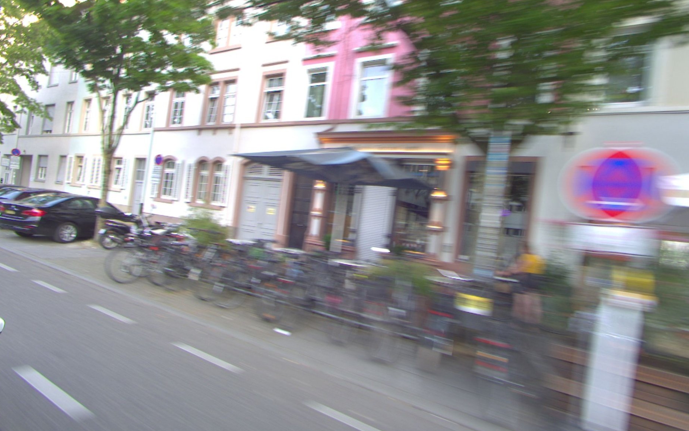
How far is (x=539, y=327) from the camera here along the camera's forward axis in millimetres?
7147

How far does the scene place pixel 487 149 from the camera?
5.39 m

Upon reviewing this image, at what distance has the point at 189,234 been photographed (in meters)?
8.93

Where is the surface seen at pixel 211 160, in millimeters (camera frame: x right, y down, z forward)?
(-5661, -2252, 15713)

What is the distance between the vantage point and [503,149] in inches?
205

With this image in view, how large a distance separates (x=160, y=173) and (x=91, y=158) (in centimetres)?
1037

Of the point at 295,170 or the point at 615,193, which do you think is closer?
the point at 615,193

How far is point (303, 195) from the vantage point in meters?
13.2

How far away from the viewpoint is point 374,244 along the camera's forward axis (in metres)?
11.3

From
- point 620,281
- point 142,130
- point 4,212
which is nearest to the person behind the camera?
point 620,281

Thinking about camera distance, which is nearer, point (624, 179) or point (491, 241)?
point (624, 179)

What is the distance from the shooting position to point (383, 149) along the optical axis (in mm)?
11149

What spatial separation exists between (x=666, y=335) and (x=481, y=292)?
1.97m

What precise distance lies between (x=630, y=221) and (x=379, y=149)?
8.68m

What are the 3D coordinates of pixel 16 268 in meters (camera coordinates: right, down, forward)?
(-6.54, 1.02, 7.33)

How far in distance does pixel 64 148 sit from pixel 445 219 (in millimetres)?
24404

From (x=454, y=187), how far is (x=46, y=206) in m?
11.9

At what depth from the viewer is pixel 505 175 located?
17.3 ft

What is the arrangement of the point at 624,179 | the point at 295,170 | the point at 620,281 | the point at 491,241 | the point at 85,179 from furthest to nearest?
the point at 85,179
the point at 295,170
the point at 491,241
the point at 620,281
the point at 624,179

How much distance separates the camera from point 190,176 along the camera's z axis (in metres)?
16.2

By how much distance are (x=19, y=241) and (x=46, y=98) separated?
19349mm

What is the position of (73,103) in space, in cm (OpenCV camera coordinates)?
(-1677, -665, 2302)

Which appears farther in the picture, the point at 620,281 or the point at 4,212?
the point at 4,212
